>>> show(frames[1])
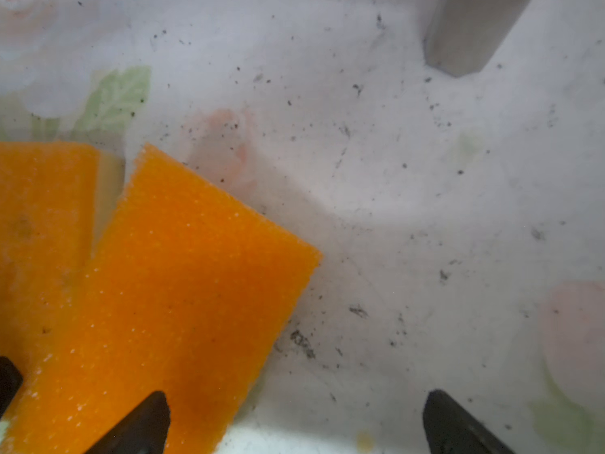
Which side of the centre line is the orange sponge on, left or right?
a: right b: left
b
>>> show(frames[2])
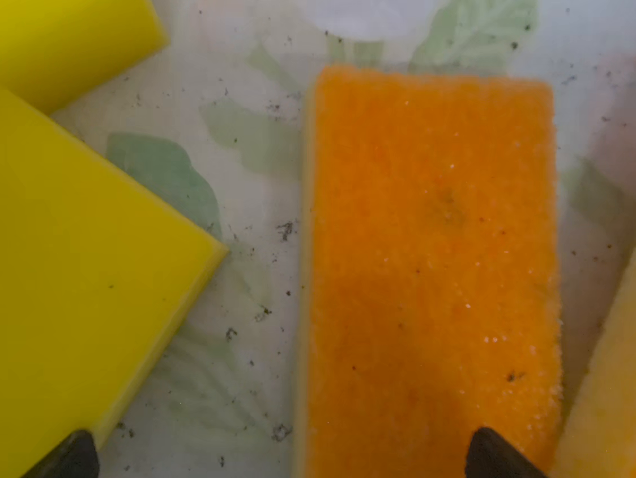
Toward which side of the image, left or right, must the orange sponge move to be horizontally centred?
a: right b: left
b
